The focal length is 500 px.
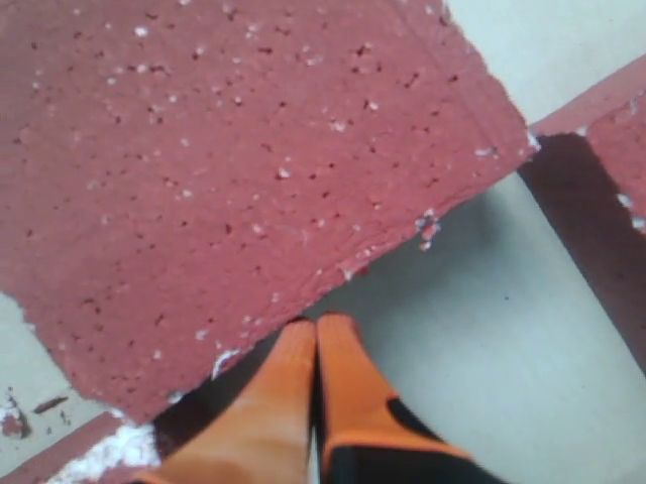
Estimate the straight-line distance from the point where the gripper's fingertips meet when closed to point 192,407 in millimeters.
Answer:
59

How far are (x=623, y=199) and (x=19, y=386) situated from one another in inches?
7.33

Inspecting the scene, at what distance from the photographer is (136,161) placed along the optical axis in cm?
11.1

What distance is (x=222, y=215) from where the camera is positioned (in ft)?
0.363

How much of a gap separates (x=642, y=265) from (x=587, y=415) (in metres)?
0.069

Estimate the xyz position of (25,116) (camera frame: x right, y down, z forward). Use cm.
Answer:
(-6.6, -2.3, 11.1)

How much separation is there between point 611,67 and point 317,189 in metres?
0.112

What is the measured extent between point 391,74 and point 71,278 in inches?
3.36

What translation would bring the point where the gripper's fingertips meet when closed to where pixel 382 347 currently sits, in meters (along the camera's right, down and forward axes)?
(0.020, 0.010, 0.044)

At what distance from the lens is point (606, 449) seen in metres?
0.165

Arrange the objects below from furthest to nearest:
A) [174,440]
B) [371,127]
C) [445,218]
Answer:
[445,218] → [174,440] → [371,127]

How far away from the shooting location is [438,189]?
10.3 cm

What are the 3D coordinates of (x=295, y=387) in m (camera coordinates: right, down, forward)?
(-0.004, 0.028, 0.084)

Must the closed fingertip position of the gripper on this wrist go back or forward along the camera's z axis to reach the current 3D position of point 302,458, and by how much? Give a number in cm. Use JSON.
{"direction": "back", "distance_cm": 5.6}

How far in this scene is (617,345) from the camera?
163 mm

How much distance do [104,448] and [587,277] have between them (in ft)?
0.480

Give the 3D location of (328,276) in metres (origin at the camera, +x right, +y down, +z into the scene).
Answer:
(0.001, 0.012, 0.109)

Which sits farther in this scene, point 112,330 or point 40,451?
point 40,451

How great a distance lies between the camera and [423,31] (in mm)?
100

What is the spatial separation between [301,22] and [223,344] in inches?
2.85

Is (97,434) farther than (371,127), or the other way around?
(97,434)

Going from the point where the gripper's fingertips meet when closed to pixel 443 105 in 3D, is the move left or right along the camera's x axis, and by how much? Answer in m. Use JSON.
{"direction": "right", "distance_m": 0.025}

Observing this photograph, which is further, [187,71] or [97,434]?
[97,434]

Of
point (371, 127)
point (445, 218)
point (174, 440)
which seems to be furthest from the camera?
point (445, 218)

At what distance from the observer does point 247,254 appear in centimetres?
11.1

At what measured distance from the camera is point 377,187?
105 millimetres

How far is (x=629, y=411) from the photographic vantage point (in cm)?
16.4
